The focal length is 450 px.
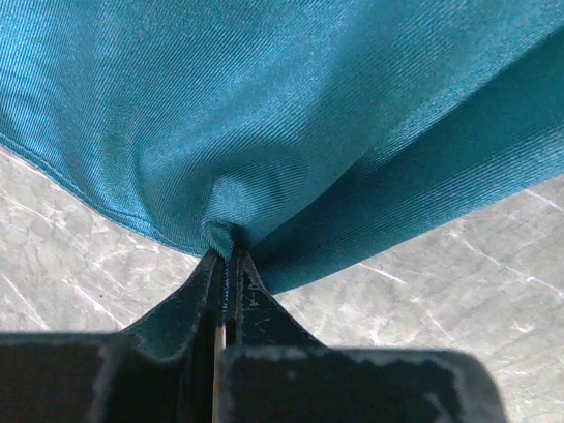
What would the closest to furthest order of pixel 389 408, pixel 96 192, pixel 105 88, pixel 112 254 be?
pixel 389 408 < pixel 105 88 < pixel 96 192 < pixel 112 254

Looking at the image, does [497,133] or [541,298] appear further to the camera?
[541,298]

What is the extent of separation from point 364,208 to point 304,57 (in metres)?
0.043

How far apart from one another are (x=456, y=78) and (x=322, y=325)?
0.101 metres

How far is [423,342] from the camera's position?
0.161 meters

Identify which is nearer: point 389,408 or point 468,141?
point 389,408

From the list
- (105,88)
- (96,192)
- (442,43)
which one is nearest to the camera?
(442,43)

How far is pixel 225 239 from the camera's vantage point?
0.425 feet

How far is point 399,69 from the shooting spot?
0.318 feet

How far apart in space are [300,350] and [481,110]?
0.086 meters

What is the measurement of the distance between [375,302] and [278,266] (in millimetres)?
38

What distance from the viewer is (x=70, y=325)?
8.46 inches

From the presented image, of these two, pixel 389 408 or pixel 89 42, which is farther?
pixel 89 42

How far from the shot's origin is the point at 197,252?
5.89 inches

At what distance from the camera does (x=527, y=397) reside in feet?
0.556

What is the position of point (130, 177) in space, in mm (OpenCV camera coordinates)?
(-46, -10, 134)

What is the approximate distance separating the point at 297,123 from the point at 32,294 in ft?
0.543

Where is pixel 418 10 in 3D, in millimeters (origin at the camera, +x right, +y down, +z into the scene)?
(27, -39, 88)

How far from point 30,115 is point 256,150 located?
7.1 centimetres

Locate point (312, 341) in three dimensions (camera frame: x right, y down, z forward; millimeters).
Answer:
(5, 23, 78)

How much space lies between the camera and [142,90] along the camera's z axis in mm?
114

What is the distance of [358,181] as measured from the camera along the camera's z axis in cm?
11.9

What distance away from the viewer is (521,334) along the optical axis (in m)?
0.147
